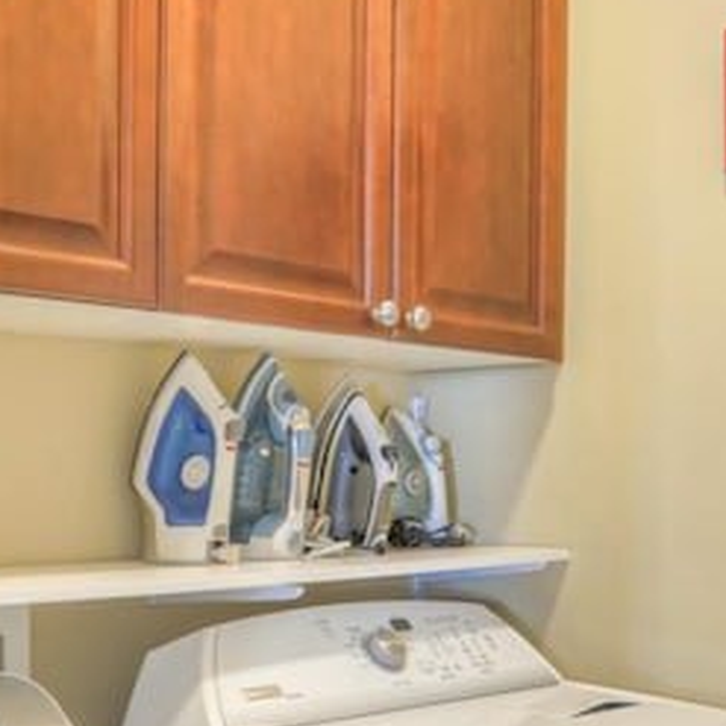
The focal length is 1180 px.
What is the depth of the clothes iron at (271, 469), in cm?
186.7
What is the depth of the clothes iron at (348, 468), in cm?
196.3
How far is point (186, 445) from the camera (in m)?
1.758
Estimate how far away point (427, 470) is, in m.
2.111
